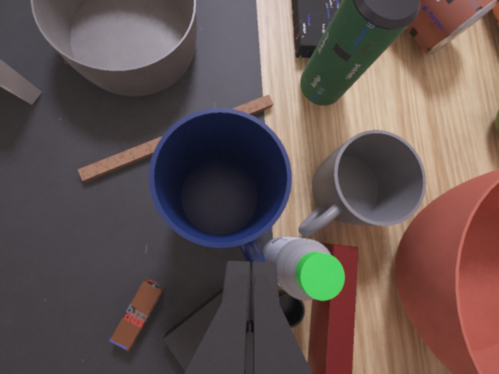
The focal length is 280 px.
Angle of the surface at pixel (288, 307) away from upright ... 90°
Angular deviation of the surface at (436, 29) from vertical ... 13°
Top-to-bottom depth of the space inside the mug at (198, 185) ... 5 in
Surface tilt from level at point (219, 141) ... 89°
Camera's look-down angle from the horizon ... 79°
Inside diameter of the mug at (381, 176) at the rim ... 3 in
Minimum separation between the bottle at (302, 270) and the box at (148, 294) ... 4 in
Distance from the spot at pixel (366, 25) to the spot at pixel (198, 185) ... 8 in
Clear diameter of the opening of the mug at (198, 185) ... 3 in
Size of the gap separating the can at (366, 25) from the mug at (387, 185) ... 2 in
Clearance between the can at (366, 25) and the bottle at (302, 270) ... 6 in
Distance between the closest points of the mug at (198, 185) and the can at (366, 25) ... 4 in
